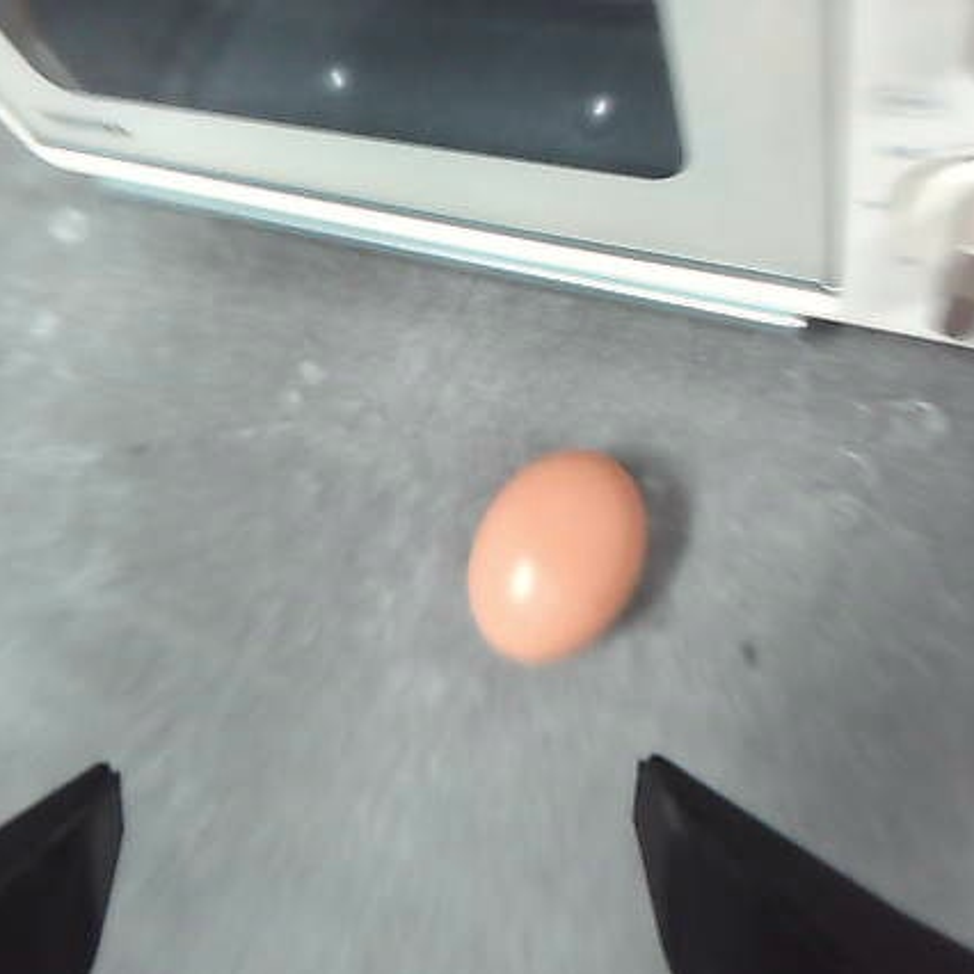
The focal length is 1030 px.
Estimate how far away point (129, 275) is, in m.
0.403
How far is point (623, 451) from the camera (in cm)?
30.5
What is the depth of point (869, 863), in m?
0.246
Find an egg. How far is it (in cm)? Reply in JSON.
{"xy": [559, 547], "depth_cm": 26.4}
